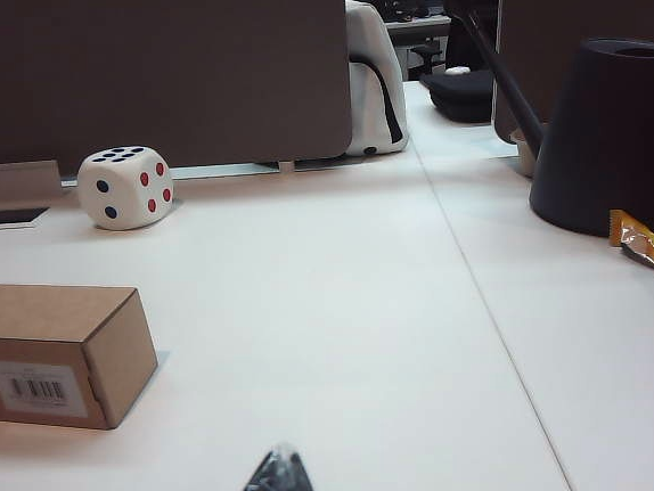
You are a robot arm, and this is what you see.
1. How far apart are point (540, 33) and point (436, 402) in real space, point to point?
52.3 cm
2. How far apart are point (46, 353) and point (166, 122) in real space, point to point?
48.5 cm
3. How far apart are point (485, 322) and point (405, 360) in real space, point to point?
7.8 cm
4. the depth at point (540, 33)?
64.9 cm
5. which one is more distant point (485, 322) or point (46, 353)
point (485, 322)
